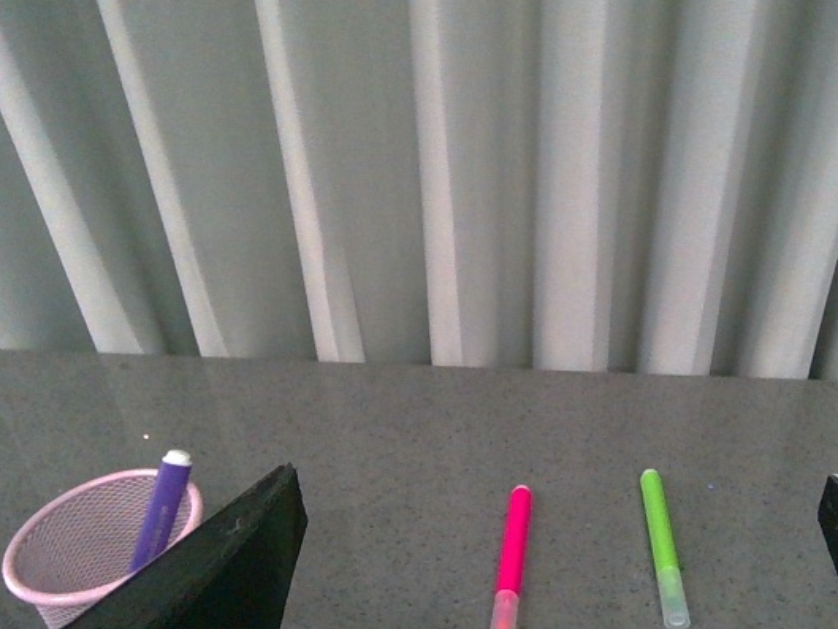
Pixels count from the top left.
Which side of centre would the purple pen seen at [173, 472] appear on in a copy of this photo wrongly mirrored left-to-right twice, right or left?
[A] left
[B] right
Answer: A
To swap the purple pen seen at [173, 472] and the pink pen seen at [518, 518], which way should someone at the camera slide the purple pen seen at [173, 472], left or right?
[A] left
[B] right
Answer: B
